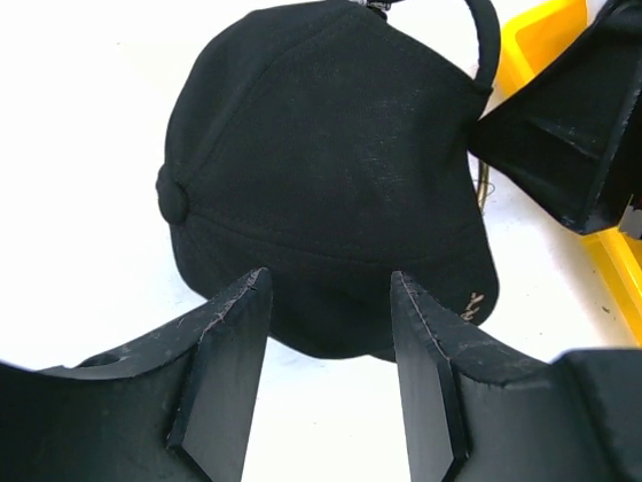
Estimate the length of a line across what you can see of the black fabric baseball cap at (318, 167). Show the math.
True size ≈ 11.2 cm
Opposite edges: (162, 167), (468, 168)
Apparent size = √((468 - 162)² + (168 - 167)²) = 306 px
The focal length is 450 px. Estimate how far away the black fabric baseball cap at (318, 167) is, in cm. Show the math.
Depth = focal length · true size / apparent size = 450 · 11.2 / 306 = 16.5 cm
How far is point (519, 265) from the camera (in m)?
0.394
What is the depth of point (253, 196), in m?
0.150
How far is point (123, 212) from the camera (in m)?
0.393
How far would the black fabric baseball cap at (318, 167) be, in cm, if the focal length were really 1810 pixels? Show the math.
Depth = focal length · true size / apparent size = 1810 · 11.2 / 306 = 66.2 cm
